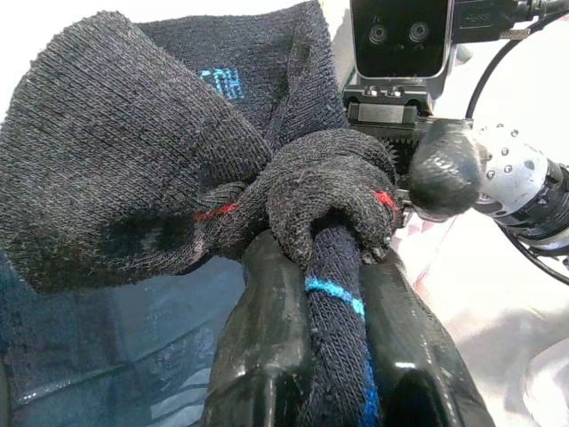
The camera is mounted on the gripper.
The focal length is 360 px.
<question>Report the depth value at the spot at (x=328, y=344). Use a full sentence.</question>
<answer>The camera sees the spot at (x=328, y=344) at a depth of 0.061 metres.</answer>
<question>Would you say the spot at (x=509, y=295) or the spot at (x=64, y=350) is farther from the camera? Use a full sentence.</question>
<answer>When the spot at (x=509, y=295) and the spot at (x=64, y=350) are compared by camera distance, the farther is the spot at (x=509, y=295).</answer>
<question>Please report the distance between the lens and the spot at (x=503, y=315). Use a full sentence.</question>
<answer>The distance between the lens and the spot at (x=503, y=315) is 0.437 metres.</answer>
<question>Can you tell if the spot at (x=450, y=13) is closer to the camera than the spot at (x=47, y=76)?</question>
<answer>No.</answer>
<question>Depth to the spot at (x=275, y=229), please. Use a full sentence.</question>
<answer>The distance between the lens and the spot at (x=275, y=229) is 0.074 metres.</answer>
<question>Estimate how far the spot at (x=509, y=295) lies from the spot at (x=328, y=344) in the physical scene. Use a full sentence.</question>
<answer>From the spot at (x=328, y=344) to the spot at (x=509, y=295) it is 0.456 metres.</answer>
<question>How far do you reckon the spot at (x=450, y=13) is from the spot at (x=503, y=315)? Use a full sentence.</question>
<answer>The distance of the spot at (x=450, y=13) from the spot at (x=503, y=315) is about 0.409 metres.</answer>
